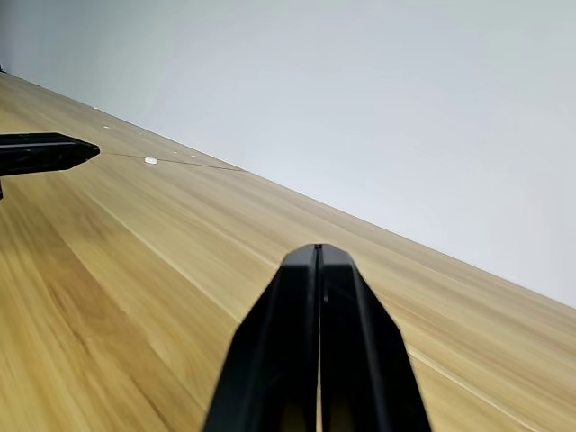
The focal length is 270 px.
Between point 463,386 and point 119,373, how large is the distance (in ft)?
0.941

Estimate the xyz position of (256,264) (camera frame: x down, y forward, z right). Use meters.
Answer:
(0.043, 0.356, -0.051)

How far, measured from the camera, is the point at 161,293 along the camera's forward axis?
257 millimetres

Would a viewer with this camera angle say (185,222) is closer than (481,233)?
Yes

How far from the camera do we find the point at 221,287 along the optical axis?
292 millimetres

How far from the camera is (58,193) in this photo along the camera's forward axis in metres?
0.379

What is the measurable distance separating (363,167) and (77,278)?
1.973ft

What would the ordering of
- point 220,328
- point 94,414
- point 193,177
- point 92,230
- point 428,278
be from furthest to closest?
point 193,177, point 428,278, point 92,230, point 220,328, point 94,414

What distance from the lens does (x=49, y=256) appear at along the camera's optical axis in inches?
10.23

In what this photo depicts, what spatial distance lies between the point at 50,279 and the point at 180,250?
12.5 cm

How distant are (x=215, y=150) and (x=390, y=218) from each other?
1.823 ft

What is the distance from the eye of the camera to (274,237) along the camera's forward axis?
0.451 meters

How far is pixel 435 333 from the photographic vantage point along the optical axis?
0.320 metres

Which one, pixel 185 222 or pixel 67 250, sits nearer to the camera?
pixel 67 250

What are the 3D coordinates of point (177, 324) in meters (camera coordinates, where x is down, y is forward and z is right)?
(0.078, 0.228, -0.098)

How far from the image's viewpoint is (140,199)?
0.441m

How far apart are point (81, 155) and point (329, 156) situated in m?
0.544

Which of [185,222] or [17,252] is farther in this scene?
[185,222]

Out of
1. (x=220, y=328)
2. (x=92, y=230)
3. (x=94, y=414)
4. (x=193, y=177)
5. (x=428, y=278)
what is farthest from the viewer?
(x=193, y=177)

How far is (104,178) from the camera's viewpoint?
1.560ft

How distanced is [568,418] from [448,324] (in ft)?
0.441

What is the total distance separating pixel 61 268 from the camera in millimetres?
250

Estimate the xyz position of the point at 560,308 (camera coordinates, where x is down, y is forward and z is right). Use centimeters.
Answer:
(14.7, 51.7, 50.8)
